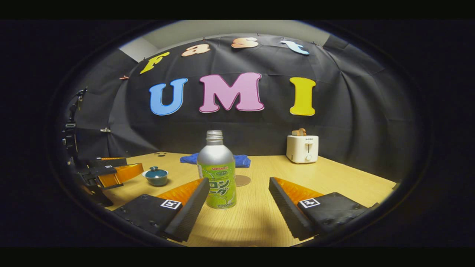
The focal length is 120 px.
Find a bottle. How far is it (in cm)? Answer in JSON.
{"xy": [217, 172], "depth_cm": 17.4}
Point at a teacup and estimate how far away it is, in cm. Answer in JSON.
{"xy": [156, 176], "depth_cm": 25.9}
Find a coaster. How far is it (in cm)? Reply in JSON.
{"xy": [243, 180], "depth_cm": 35.6}
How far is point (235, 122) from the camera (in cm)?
65.6
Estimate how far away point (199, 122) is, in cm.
66.9
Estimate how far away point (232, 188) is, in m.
0.198
